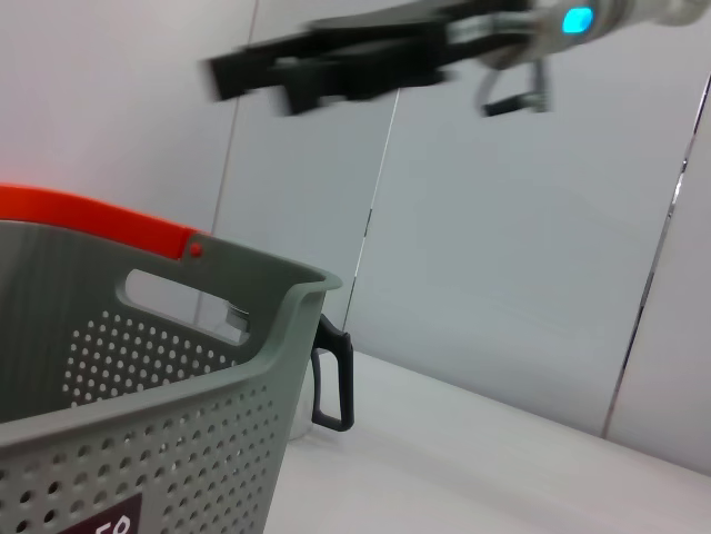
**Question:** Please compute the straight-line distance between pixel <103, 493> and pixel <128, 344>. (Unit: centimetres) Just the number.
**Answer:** 23.6

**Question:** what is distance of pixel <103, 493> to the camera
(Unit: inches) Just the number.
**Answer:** 9.7

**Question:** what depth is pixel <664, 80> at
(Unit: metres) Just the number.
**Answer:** 0.833

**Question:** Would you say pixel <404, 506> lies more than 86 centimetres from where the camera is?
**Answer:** nope

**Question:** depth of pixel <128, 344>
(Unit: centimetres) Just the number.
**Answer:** 47.0

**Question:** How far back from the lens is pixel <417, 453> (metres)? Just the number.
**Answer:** 0.678

